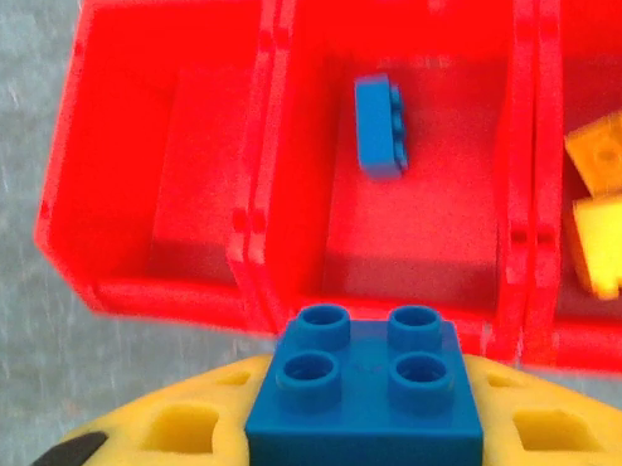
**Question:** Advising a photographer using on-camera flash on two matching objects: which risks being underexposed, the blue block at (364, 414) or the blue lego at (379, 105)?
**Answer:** The blue lego.

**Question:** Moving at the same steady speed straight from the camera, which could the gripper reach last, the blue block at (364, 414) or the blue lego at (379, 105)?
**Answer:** The blue lego.

